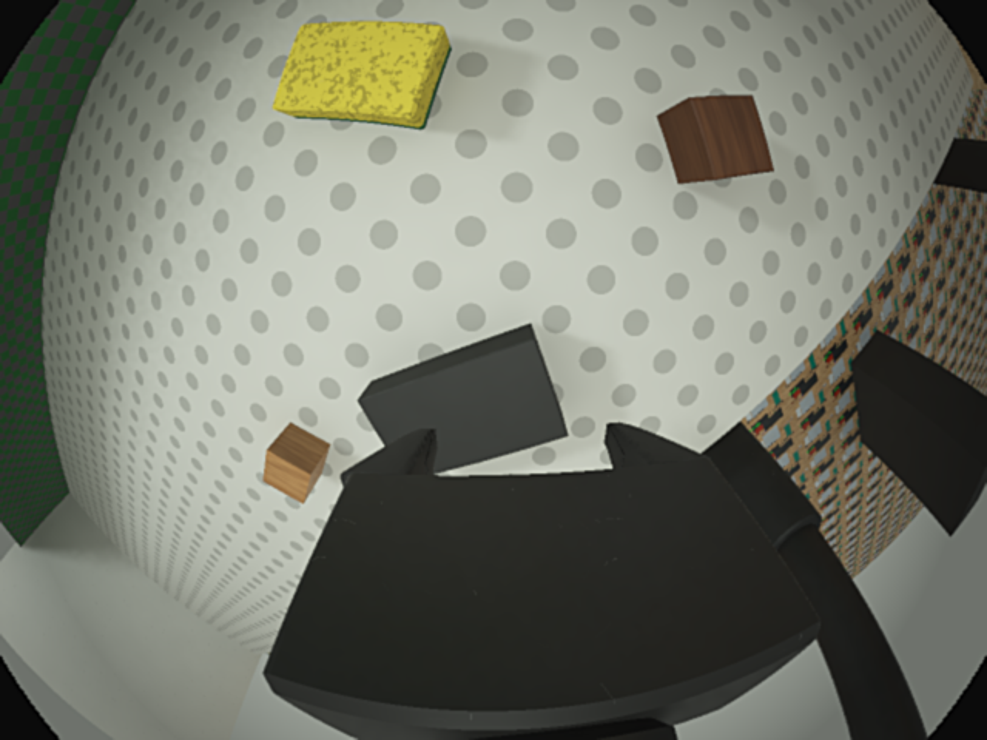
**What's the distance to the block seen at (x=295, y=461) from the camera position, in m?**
0.214

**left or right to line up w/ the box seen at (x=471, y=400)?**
left

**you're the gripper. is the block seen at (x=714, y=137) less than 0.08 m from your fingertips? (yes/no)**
No

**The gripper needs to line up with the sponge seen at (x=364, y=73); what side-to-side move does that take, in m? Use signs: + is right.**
-0.074

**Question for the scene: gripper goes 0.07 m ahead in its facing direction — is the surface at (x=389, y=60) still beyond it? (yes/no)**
No

